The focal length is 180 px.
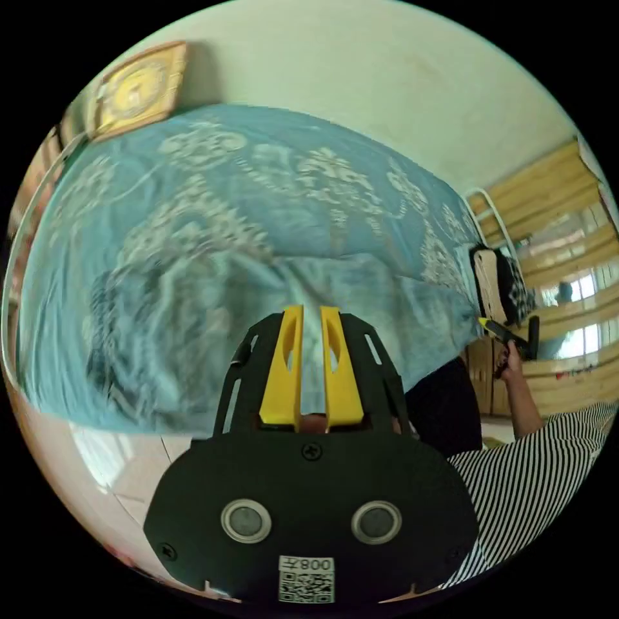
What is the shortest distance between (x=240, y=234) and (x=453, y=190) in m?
1.840

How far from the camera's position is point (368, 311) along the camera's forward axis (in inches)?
17.23

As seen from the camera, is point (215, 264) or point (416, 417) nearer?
point (215, 264)

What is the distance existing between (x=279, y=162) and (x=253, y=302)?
18.94 inches

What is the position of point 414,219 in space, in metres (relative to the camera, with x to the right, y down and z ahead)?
(0.448, -0.417, 0.656)

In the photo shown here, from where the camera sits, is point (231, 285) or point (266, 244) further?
point (266, 244)

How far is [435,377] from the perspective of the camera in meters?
0.566

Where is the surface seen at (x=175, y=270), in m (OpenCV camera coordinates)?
(-0.242, -0.079, 0.263)

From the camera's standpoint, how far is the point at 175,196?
0.324 metres

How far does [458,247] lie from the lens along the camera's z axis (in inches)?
29.65

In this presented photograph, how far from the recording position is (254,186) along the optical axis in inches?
16.15

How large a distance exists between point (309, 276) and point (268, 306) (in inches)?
4.13

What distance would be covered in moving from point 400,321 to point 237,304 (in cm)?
43.8

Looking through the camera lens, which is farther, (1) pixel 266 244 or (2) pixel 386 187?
(2) pixel 386 187

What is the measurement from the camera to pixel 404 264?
55.2 centimetres

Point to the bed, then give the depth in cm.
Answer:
(213, 194), 36.5 cm

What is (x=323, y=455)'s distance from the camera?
4.6 centimetres

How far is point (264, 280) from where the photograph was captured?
338 mm
